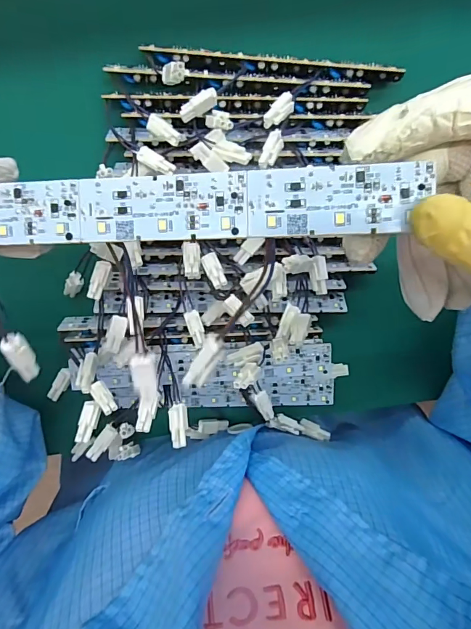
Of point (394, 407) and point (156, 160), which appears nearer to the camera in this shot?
point (156, 160)

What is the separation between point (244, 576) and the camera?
0.208 m

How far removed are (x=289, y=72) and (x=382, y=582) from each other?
32.3 cm

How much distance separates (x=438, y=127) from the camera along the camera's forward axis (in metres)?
0.135

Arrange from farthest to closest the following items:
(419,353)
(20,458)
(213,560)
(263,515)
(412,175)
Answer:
(419,353) → (20,458) → (263,515) → (213,560) → (412,175)

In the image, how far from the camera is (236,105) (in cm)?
30.3

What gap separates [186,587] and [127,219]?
15.8cm

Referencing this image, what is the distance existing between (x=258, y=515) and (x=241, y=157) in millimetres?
210

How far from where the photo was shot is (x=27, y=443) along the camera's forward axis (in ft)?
0.884

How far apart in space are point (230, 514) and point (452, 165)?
18.9 cm

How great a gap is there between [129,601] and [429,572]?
0.446 feet

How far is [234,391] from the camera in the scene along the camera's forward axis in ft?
1.095

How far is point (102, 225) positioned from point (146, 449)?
0.224 metres

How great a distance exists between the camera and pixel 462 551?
9.57 inches

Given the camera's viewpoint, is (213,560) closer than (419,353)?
Yes

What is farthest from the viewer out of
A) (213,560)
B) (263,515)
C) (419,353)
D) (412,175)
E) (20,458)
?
(419,353)

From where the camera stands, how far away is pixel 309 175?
0.475ft

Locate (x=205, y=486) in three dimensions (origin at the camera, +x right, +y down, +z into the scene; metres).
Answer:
(-0.017, 0.094, 0.228)

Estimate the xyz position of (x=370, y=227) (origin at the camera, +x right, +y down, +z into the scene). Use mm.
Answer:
(47, -31, 145)

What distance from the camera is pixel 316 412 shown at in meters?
0.385

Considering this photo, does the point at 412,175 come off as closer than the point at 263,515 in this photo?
Yes

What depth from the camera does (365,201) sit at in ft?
0.472

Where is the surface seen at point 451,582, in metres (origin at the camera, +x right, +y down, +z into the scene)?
(0.092, 0.115, 0.184)
